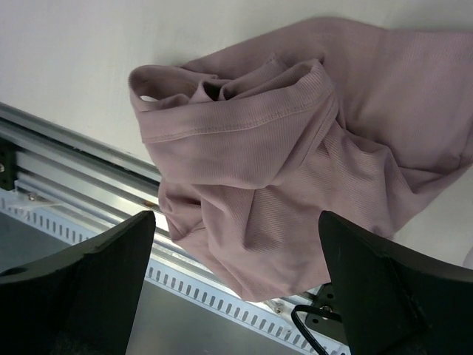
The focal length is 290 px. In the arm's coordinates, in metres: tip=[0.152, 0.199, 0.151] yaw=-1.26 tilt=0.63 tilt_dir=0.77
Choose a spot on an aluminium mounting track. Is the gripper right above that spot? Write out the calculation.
Aluminium mounting track: at (60, 158)
Spot straight below the gripper: (266, 179)
Gap right in the image ≈ -0.275 m
Gap up in the image ≈ -0.016 m (measured parallel to the ground, though from here the point appears above the landing spot)
Image right, in the arm's axes = (cos(yaw), sin(yaw)) = (cos(-1.26), sin(-1.26)) = (0.306, -0.952)
Image up, in the arm's axes = (-sin(yaw), cos(yaw)) = (0.952, 0.306)
Move = gap right × image right + gap up × image up = -0.275 × (0.306, -0.952) + (-0.016) × (0.952, 0.306) = (-0.099, 0.257) m
Target = tip + move = (0.152, 0.199) + (-0.099, 0.257) = (0.053, 0.456) m
Length of the move = √((-0.099)² + 0.257²) = 0.275 m
Lined up (within 0.02 m)? 0.275 ≥ 0.02, so no
